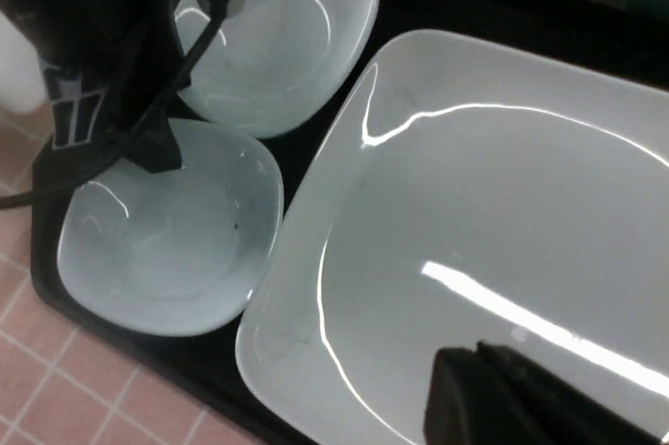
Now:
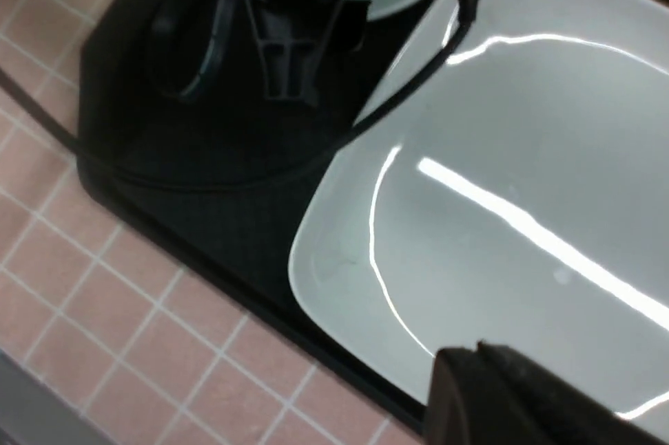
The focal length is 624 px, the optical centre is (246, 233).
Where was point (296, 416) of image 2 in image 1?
out of view
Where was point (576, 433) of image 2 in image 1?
on the gripper
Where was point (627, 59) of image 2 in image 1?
[545, 119]
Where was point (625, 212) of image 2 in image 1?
[571, 264]
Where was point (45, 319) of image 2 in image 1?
[0, 434]
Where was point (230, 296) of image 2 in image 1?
[184, 390]
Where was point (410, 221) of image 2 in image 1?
[357, 294]
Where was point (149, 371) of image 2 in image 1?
out of view
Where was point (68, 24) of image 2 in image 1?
[28, 147]
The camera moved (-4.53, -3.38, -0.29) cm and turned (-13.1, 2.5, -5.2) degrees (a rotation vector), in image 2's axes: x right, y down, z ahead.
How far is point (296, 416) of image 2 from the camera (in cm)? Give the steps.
Same point in image 1: out of view, so can't triangulate
Depth by eye: about 35.9 cm
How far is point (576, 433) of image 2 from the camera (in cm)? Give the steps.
Same point in image 1: it moves with the camera, so can't triangulate
Depth by eye: about 8.3 cm
